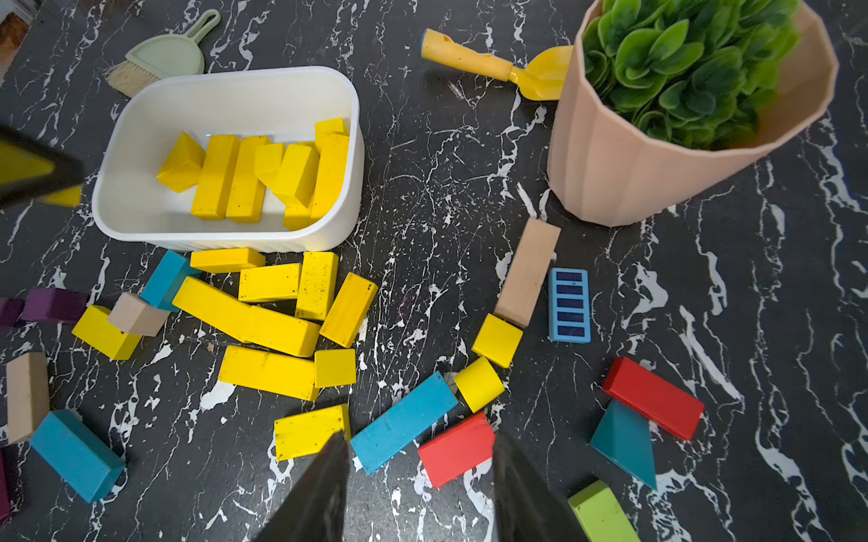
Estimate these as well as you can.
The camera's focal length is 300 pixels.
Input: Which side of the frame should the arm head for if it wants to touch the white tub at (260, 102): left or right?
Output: left
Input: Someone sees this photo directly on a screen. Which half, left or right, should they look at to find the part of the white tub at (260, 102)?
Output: left
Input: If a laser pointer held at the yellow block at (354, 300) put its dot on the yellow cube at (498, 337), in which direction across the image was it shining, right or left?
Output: right
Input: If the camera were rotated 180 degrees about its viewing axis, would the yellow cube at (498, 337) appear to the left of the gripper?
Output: yes
